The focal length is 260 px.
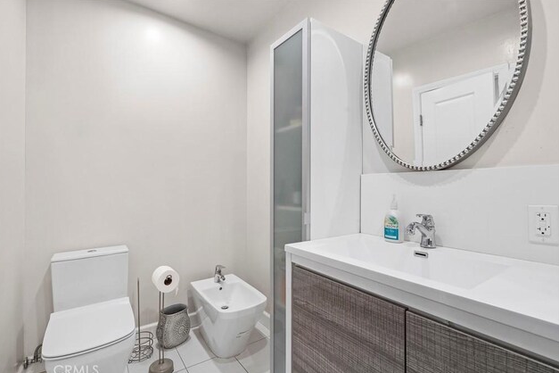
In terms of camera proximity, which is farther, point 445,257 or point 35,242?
point 35,242

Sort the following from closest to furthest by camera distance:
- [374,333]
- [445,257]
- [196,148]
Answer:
[374,333] → [445,257] → [196,148]

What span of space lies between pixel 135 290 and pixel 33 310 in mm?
566

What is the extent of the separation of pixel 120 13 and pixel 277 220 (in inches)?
75.2

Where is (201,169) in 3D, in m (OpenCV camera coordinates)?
(-0.67, -0.14, 2.25)

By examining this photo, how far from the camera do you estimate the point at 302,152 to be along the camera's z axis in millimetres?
1236

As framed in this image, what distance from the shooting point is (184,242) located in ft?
7.09

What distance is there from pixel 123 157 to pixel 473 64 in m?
2.11

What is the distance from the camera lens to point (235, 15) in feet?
6.94

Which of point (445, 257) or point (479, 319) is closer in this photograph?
point (479, 319)

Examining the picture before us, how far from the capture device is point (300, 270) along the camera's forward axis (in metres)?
1.03

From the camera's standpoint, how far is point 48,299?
5.50 feet

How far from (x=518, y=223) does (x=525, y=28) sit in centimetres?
66

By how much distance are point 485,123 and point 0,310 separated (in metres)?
2.27

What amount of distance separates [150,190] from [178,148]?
1.32ft

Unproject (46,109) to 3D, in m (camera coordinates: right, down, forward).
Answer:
(-1.48, -0.49, 1.67)

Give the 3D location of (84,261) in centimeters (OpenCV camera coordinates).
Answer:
(-122, 47, 164)

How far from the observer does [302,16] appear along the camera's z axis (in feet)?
6.21

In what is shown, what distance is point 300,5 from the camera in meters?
1.90

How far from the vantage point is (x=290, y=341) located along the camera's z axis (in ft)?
3.52

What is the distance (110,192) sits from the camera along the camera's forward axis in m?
1.87

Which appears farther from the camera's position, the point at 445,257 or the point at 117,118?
the point at 117,118

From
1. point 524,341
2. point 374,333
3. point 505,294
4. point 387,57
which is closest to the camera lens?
point 524,341
